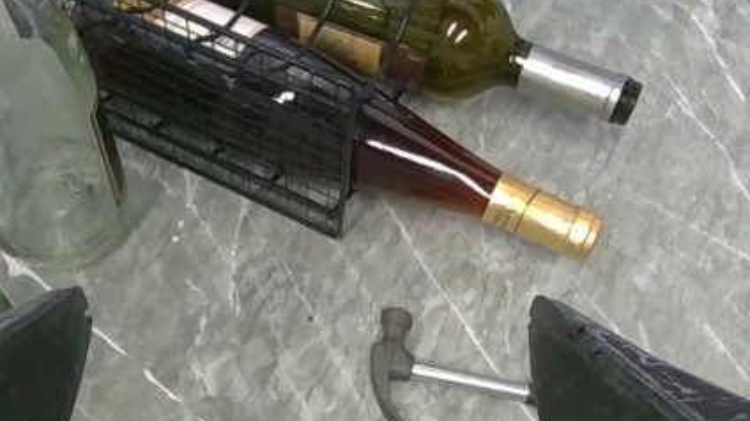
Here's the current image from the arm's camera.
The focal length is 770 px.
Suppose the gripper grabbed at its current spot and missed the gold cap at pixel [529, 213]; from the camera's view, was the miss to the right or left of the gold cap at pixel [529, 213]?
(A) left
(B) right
(A)
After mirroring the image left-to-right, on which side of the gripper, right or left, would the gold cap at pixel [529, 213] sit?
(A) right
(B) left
(B)
